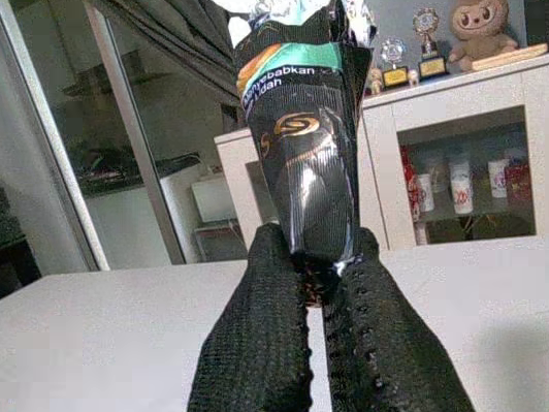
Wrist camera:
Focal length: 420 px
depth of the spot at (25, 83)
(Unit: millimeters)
1552 mm.
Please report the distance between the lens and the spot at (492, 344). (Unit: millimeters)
324 mm.
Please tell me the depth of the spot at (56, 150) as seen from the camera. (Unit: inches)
64.6 in.
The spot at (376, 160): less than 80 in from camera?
Yes.
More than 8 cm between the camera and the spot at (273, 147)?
Yes.
